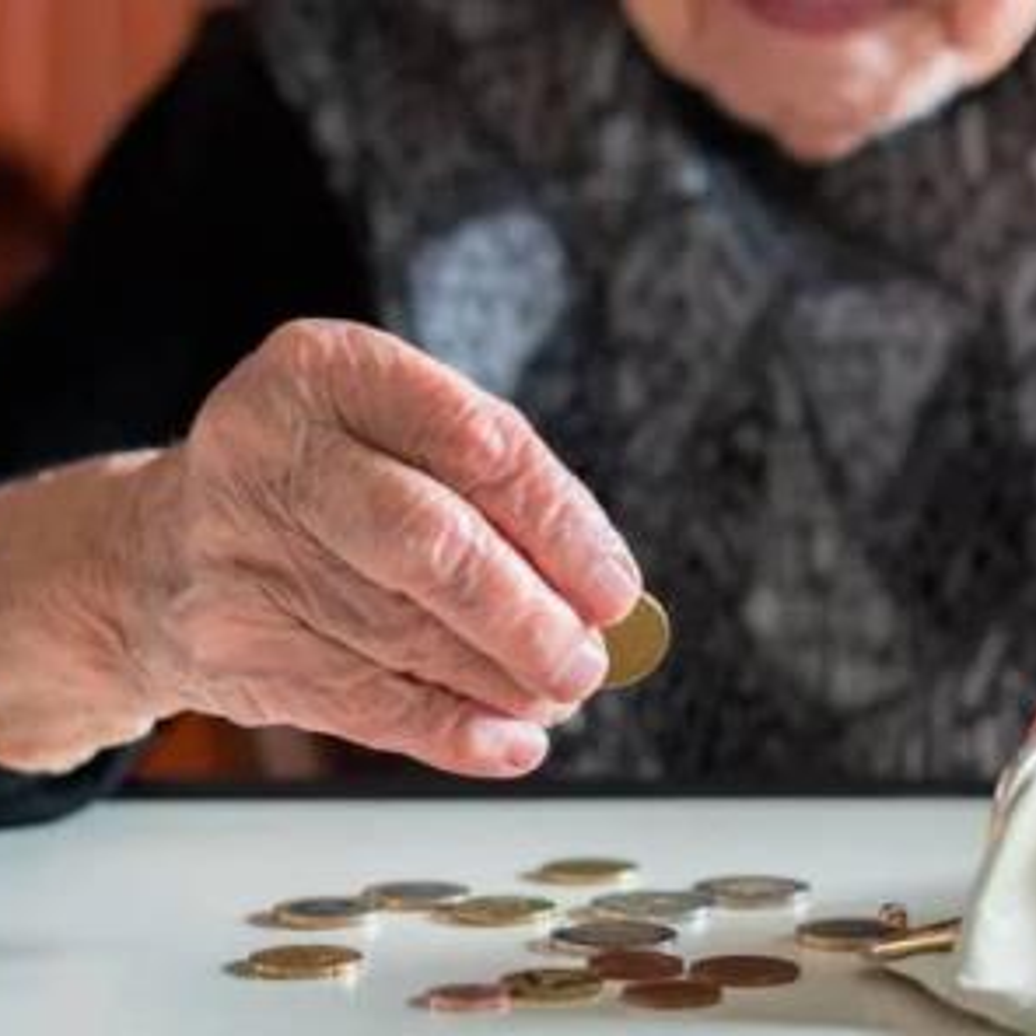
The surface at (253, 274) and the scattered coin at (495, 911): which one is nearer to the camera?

The scattered coin at (495, 911).

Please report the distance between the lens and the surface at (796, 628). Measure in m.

1.109 meters.

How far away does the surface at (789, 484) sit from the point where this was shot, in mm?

1119 millimeters.

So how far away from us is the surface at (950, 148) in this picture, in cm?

112.4 centimeters.

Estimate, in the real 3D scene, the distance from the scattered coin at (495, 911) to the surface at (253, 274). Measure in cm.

38.5 centimeters.

